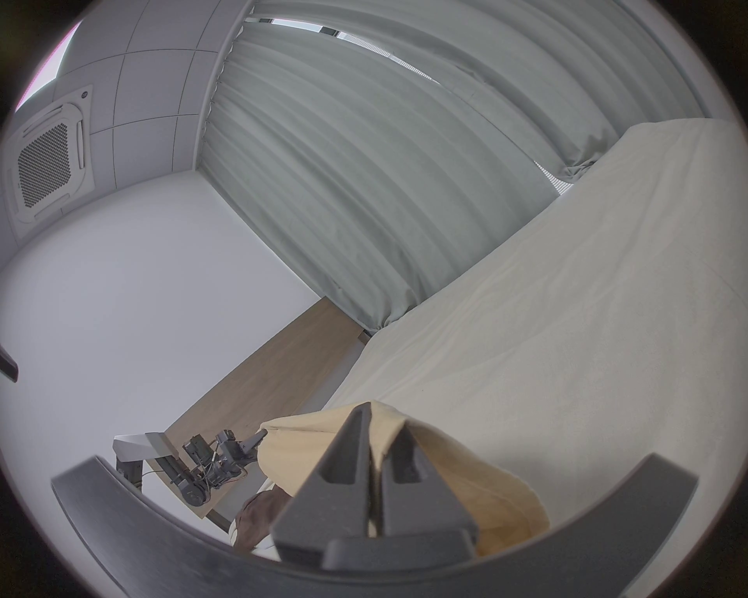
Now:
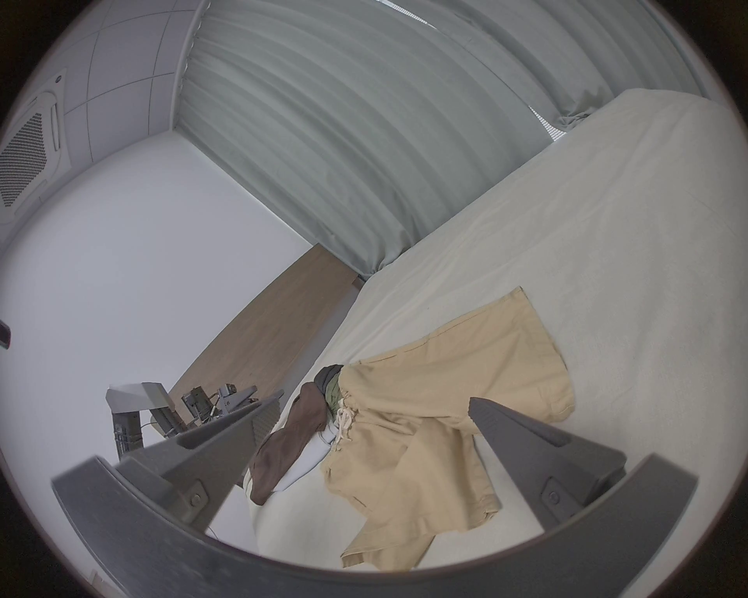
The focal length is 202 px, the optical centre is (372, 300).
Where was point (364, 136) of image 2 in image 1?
[371, 196]
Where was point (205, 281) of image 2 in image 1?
[211, 326]
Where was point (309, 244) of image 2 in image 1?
[316, 296]
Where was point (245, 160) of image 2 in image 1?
[259, 210]
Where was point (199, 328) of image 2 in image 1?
[200, 373]
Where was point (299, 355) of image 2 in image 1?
[297, 411]
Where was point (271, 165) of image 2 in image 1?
[283, 218]
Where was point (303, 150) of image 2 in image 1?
[314, 206]
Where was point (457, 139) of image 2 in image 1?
[462, 199]
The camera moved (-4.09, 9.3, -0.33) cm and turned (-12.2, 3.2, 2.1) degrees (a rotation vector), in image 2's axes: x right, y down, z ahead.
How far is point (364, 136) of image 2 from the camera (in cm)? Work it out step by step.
In image 1: (371, 196)
Lens distortion: too large to triangulate
Depth by eye ≈ 87.2 cm
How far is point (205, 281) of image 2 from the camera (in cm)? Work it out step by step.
In image 1: (211, 326)
Lens distortion: too large to triangulate
Depth by eye ≈ 96.4 cm
